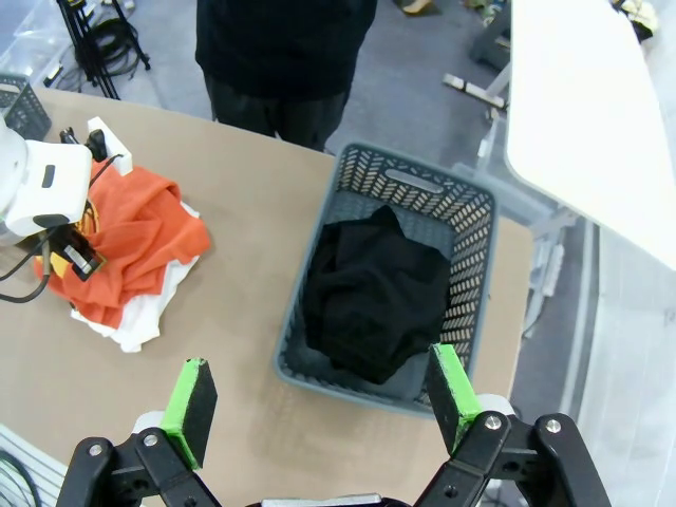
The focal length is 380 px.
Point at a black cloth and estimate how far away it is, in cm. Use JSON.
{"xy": [376, 285], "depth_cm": 40.4}
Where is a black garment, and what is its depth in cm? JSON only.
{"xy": [287, 50], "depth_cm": 59.2}
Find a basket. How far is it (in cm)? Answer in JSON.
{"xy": [445, 211], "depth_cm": 55.7}
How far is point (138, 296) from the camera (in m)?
0.45
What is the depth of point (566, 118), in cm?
72.4
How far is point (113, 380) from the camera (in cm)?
46.1
